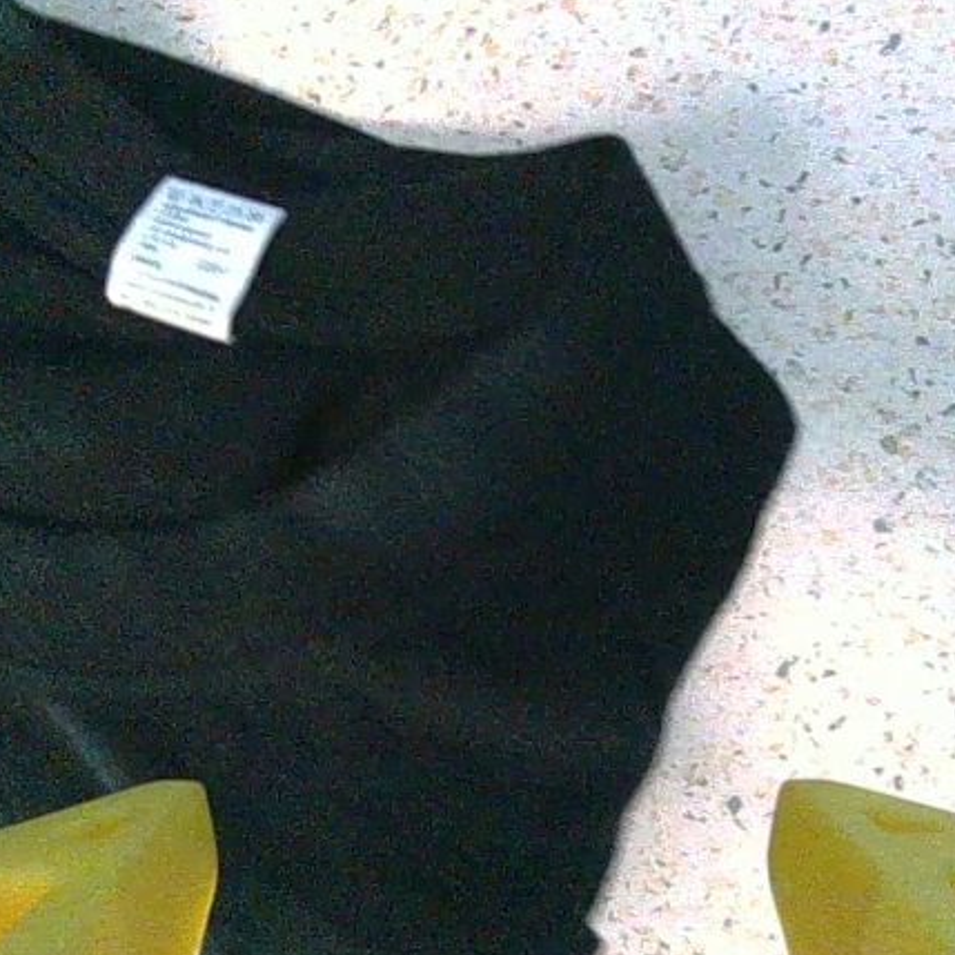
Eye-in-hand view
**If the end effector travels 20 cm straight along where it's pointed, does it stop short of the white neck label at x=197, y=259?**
no

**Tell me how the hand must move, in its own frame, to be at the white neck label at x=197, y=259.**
2.3 in left, 1.5 in up, 4.2 in forward

